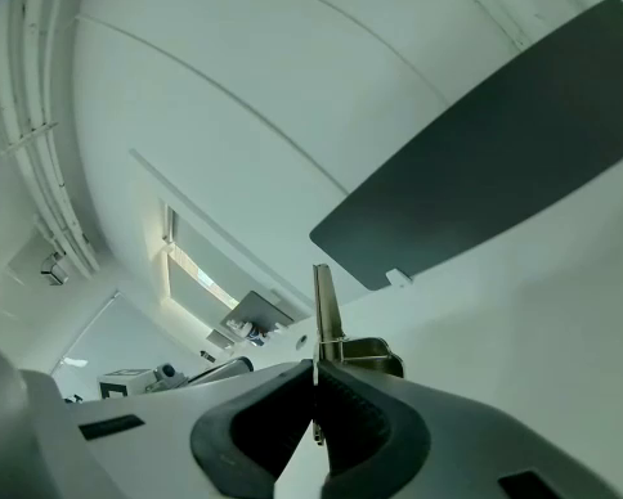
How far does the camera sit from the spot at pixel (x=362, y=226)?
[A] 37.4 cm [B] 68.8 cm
[A]

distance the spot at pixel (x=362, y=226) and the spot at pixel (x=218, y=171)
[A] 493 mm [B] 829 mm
[A]

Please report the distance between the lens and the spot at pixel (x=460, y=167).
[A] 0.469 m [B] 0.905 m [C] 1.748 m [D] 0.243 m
[D]

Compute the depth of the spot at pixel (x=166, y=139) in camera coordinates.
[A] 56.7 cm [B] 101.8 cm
[A]

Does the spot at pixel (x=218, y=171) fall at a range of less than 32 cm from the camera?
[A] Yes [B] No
[B]

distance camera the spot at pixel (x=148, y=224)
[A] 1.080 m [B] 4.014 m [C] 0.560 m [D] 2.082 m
[A]

